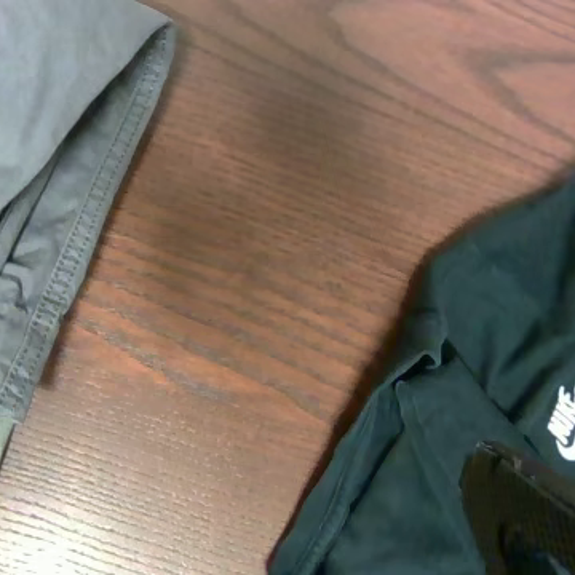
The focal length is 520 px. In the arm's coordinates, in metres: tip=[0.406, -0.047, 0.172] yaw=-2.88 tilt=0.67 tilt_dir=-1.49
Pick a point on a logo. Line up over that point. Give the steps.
Logo: at (566, 425)
Going straight down, the gripper lands at: (171, 421)
Offset right in the picture ~ 0.219 m
Offset up in the picture ~ -0.001 m
Picture right, in the arm's axes = (cos(yaw), sin(yaw)) = (cos(-2.88), sin(-2.88)) = (-0.966, -0.259)
Picture up, in the arm's axes = (-sin(yaw), cos(yaw)) = (0.259, -0.966)
Move = offset right * picture right + offset up * picture up = 0.219 * (-0.966, -0.259) + (-0.001) * (0.259, -0.966) = (-0.212, -0.056) m
Goal = tip + move = (0.406, -0.047) + (-0.212, -0.056) = (0.194, -0.103) m
Length of the move = sqrt((-0.212)**2 + (-0.056)**2) = 0.219 m
Lined up before the move (within 0.02 m)? 0.219 >= 0.02, so no
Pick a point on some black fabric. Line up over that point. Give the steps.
Black fabric: at (574, 294)
Going straight down, the gripper lands at: (171, 421)
Offset right in the picture ~ 0.228 m
Offset up in the picture ~ 0.073 m
Picture right, in the arm's axes = (cos(yaw), sin(yaw)) = (cos(-2.88), sin(-2.88)) = (-0.966, -0.259)
Picture up, in the arm's axes = (-sin(yaw), cos(yaw)) = (0.259, -0.966)
Move = offset right * picture right + offset up * picture up = 0.228 * (-0.966, -0.259) + 0.073 * (0.259, -0.966) = (-0.201, -0.130) m
Goal = tip + move = (0.406, -0.047) + (-0.201, -0.130) = (0.205, -0.177) m
Length of the move = sqrt((-0.201)**2 + (-0.130)**2) = 0.239 m
Lined up before the move (within 0.02 m)? 0.239 >= 0.02, so no
